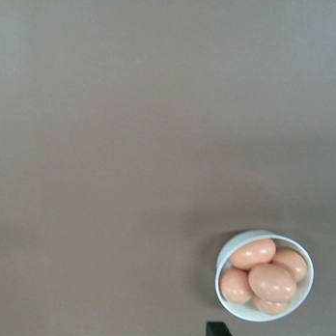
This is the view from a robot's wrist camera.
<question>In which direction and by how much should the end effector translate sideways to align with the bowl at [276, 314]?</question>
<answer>Right: 20.4cm</answer>
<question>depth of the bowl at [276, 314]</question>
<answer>46.5cm</answer>
